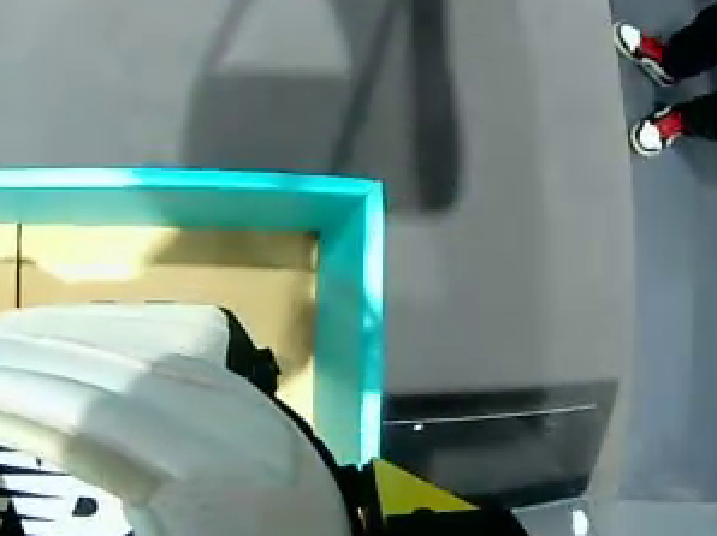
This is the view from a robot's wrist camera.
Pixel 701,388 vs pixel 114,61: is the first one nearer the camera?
No
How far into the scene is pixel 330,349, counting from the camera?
283 mm
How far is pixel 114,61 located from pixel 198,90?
70 mm
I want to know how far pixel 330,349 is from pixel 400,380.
95 mm
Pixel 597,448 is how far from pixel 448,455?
148 mm
